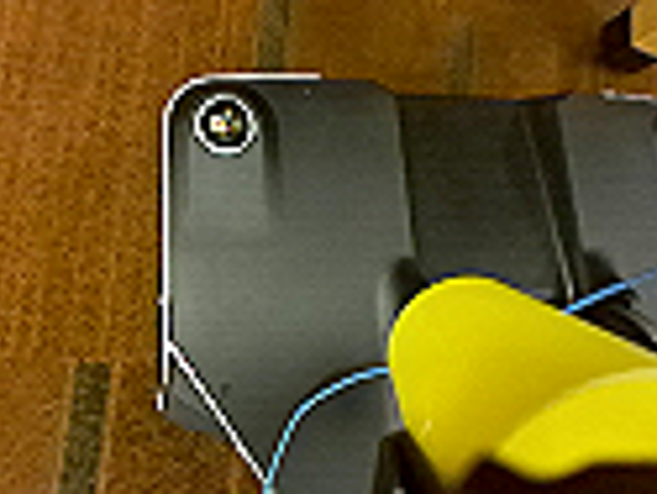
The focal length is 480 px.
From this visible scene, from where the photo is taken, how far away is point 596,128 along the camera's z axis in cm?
54.4

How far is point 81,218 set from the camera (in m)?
0.668

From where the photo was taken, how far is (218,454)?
687mm

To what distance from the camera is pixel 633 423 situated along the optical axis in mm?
100

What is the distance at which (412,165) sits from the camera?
1.716 ft

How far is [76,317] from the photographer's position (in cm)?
65.7

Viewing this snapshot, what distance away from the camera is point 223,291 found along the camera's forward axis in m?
0.418

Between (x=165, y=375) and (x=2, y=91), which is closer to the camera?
(x=165, y=375)

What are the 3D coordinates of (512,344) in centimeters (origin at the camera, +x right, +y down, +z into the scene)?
(5.3, 2.8, 13.7)

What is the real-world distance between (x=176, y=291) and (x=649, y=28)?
88.2 centimetres

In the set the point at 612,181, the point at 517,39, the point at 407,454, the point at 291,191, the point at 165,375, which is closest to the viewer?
the point at 407,454

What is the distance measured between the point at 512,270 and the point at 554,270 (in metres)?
0.050

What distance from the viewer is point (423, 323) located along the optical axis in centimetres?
18.6

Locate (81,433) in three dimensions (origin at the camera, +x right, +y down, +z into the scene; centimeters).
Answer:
(-33.6, 25.5, 65.1)

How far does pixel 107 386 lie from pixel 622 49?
1021 mm

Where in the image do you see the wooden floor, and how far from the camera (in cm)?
(7, 265), 64.5 cm

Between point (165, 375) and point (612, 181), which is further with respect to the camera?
point (612, 181)

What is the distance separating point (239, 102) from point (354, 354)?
25.6 centimetres
